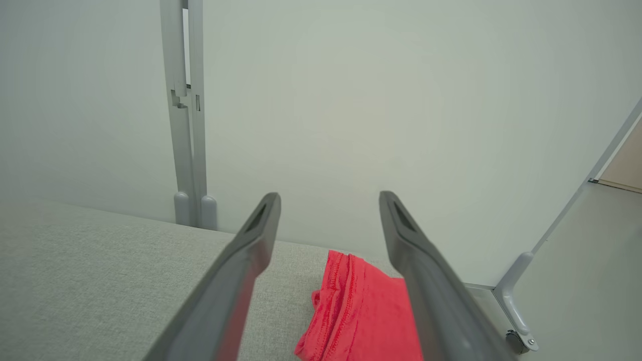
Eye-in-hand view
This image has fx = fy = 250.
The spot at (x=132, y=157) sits 0.621 m from the camera.
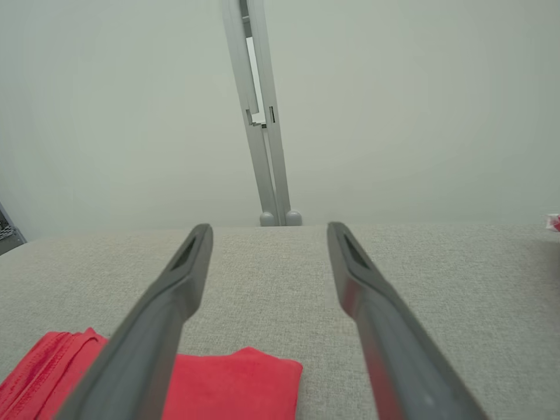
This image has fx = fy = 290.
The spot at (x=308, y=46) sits 0.567 m from the camera.
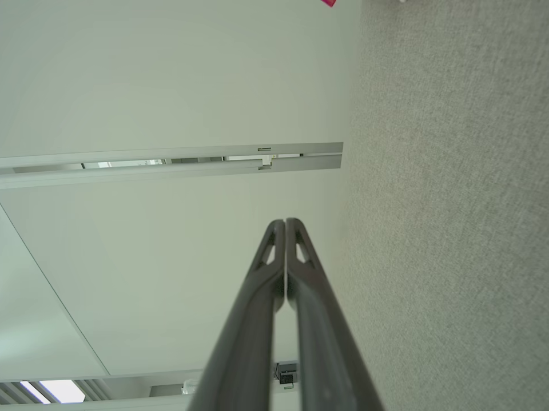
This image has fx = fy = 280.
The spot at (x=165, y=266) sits 0.950 m from the camera.
